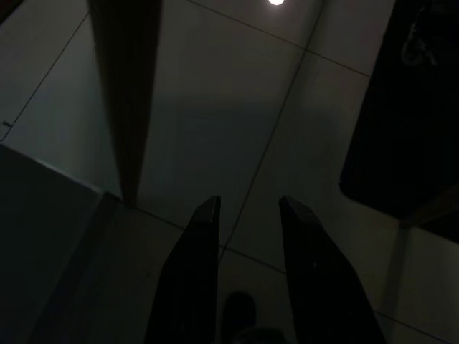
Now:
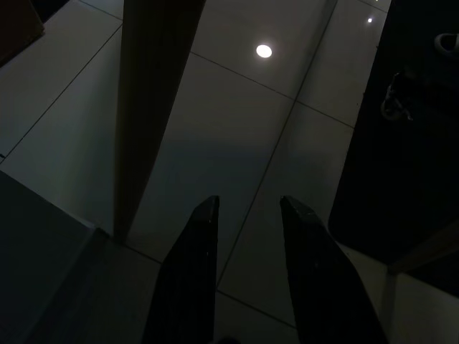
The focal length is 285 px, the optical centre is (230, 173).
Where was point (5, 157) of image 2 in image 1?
[11, 126]
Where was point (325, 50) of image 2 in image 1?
out of view
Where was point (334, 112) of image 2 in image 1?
[348, 60]
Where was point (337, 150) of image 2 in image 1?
[351, 102]
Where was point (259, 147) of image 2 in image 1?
[267, 102]
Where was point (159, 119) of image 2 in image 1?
[140, 80]
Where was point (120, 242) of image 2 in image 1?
[130, 205]
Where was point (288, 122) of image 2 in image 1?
[298, 73]
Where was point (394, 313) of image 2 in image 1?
[404, 266]
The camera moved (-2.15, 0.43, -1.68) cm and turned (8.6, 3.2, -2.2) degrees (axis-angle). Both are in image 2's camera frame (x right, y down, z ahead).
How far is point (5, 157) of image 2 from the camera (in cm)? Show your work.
Same point in image 1: (11, 126)
Lens distortion: small
Without the rotation = (11, 126) rotated by (-8.6, -3.2, 2.2) degrees = (-10, 159)
Parallax in x = -10 − 5 = -15 px
Pixels from centre = -10 − 230 = -240 px
Depth = (focal length × move right − pixels from centre × move ahead) ÷ parallax = (285 × (-2.15) − (-240) × (-1.68)) ÷ (-15) = (-612.75 − 403.2) ÷ (-15) = -1015.95 ÷ (-15) = 67.7 cm
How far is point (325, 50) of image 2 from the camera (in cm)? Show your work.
Same point in image 1: out of view, so can't triangulate
Estimated depth ≈ 96.2 cm
